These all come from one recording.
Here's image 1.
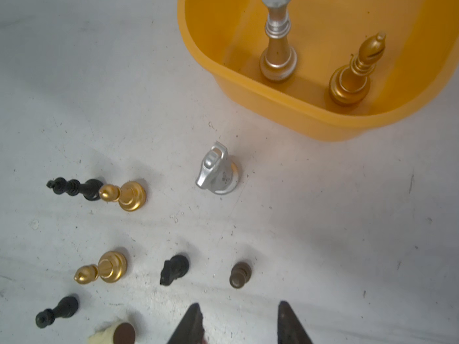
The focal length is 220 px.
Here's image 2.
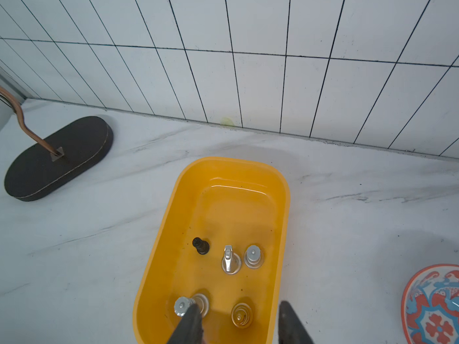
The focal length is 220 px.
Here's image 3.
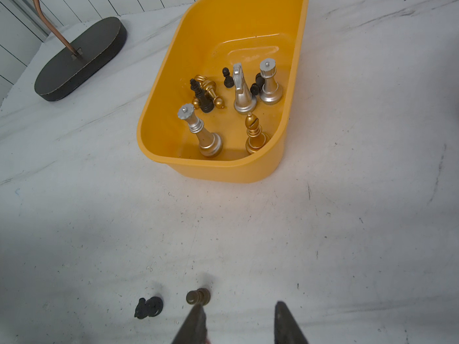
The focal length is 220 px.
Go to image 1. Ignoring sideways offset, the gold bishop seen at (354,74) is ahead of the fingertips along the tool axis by 110 millimetres.
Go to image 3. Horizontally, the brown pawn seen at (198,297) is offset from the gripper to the left.
